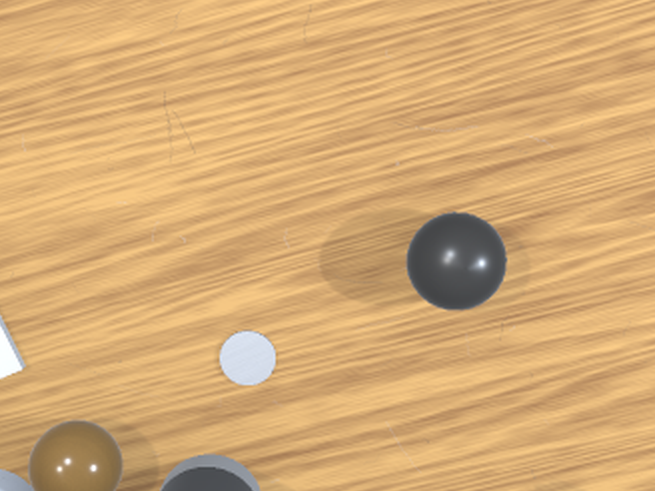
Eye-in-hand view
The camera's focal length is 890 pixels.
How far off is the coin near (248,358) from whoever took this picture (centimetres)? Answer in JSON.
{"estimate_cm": 38.4}

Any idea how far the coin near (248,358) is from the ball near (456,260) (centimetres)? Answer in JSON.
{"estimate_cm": 10.2}

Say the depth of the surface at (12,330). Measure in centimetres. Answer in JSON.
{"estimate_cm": 38.0}

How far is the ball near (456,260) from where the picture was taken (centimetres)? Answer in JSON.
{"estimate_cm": 34.3}

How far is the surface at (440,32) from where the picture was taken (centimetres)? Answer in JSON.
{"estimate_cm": 37.0}

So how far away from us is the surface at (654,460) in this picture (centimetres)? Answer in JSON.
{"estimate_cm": 40.0}

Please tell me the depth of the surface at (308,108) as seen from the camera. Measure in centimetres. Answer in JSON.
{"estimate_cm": 37.2}

